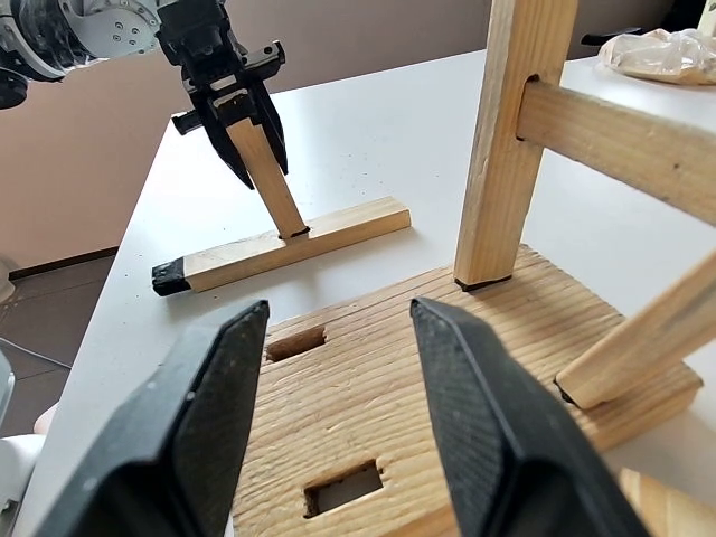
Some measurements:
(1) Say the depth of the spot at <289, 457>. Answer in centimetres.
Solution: 15.7
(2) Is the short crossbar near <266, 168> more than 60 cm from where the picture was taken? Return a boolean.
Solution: false
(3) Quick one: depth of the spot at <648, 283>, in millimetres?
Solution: 240
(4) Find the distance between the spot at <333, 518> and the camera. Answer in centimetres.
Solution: 13.7
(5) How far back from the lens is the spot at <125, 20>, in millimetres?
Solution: 259
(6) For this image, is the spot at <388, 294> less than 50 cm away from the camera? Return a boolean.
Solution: true
